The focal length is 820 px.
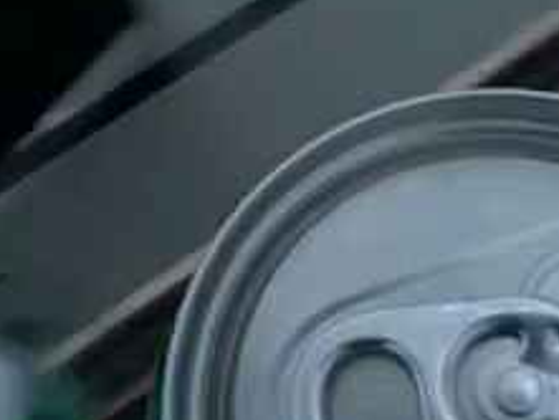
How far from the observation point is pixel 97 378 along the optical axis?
1.161 ft

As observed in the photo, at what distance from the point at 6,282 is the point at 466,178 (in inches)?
60.60

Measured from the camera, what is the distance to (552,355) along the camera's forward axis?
0.222 feet

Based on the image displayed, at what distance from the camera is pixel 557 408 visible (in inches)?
2.57

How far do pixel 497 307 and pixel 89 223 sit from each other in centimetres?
152.7

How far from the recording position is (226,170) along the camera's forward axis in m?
1.543

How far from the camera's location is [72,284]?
148.4 centimetres

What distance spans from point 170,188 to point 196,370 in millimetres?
1490

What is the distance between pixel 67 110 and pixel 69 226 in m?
0.287

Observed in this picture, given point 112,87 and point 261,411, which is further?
point 112,87

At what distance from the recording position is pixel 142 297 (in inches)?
14.69

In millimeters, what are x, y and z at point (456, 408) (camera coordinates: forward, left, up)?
(66, -15, -17)

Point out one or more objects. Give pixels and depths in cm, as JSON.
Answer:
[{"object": "green can", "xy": [522, 416], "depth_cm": 6.5}]

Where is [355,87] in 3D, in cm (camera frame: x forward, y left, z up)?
(157.8, -14.8, 23.2)

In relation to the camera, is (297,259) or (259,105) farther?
(259,105)

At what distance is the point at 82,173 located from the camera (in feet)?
5.331

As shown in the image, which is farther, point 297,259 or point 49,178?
point 49,178

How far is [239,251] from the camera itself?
7.8cm
